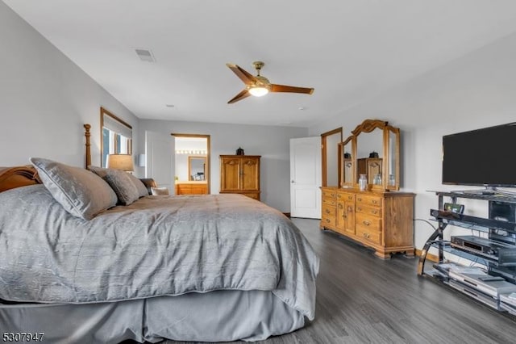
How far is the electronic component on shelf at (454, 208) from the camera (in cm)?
250.6
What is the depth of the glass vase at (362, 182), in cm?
408.2
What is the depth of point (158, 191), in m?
4.131
